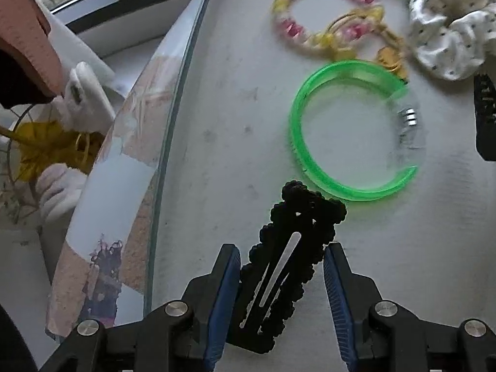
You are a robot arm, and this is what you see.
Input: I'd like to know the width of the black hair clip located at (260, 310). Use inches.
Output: 1.0 in
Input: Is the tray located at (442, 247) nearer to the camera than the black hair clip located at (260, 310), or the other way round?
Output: the black hair clip
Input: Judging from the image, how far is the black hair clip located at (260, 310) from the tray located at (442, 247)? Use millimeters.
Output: 115 mm
